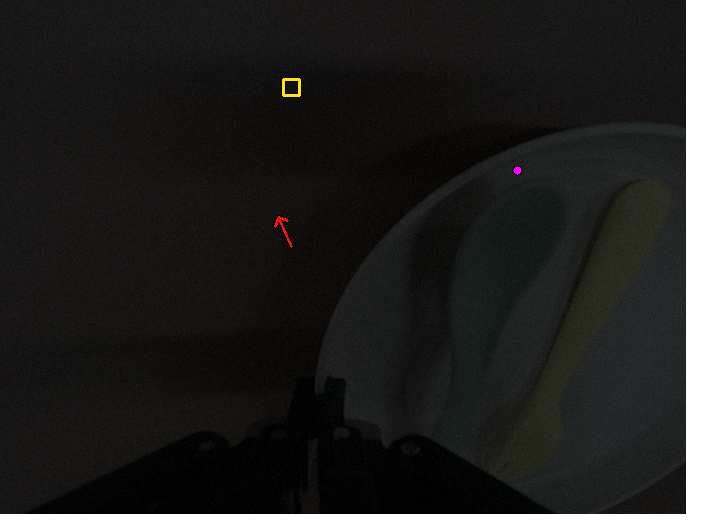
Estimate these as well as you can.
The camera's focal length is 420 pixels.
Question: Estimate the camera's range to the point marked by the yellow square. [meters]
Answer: approximately 0.126 meters

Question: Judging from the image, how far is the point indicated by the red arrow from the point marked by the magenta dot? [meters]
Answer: approximately 0.083 meters

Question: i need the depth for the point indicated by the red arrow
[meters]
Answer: approximately 0.142 meters

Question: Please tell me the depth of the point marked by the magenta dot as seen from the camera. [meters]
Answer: approximately 0.140 meters

